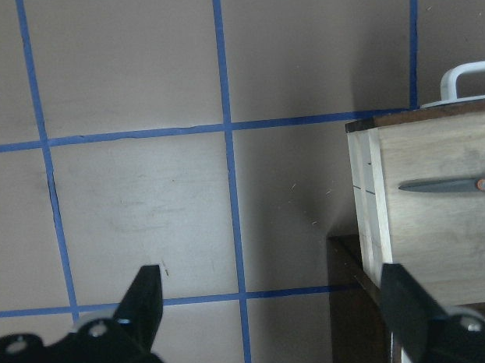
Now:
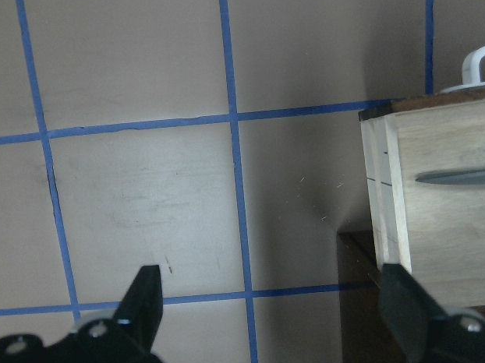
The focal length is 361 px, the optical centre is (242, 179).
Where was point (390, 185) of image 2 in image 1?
[373, 193]
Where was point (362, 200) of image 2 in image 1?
[350, 206]
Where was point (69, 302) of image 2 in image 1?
[68, 304]
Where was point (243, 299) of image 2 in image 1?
[237, 300]
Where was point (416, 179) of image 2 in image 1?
[399, 187]
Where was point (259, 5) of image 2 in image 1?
[252, 20]
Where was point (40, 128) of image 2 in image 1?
[41, 137]
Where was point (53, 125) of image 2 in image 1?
[53, 134]
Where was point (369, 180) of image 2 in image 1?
[355, 188]
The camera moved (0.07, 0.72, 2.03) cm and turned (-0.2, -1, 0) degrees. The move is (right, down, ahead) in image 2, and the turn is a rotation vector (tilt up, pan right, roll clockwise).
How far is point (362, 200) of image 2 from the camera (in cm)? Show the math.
Match in image 1: (350, 206)
Lens distortion: small
Corrected for the turn = (350, 206) rotated by (0.2, 1, 0) degrees = (357, 205)
Disparity in x = 357 - 362 = -5 px, too small to triangulate
Depth ≈ 45.9 cm
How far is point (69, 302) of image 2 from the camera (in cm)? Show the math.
Match in image 1: (68, 304)
Lens distortion: small
Corrected for the turn = (68, 304) rotated by (0.2, 1, 0) degrees = (76, 302)
Disparity in x = 76 - 69 = 7 px, too small to triangulate
Depth ≈ 48.4 cm
